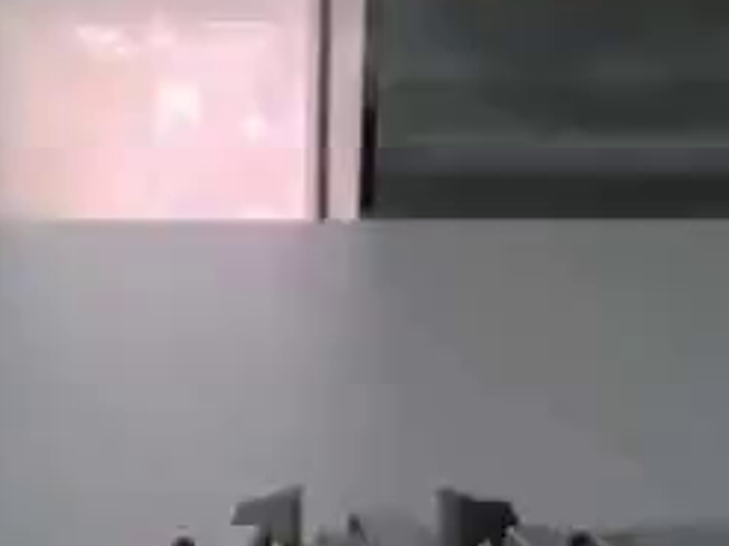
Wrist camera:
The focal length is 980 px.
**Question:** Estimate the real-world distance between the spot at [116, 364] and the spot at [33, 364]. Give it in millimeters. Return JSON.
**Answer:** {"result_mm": 37}

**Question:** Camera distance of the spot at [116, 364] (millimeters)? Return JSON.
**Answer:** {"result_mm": 429}

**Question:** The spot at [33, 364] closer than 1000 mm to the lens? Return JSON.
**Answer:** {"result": true}

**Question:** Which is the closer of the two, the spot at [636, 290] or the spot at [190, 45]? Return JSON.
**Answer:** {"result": "spot at [636, 290]"}

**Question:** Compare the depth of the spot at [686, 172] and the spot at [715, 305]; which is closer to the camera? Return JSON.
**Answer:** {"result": "spot at [715, 305]"}

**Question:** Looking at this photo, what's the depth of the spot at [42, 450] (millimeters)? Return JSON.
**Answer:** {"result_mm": 357}

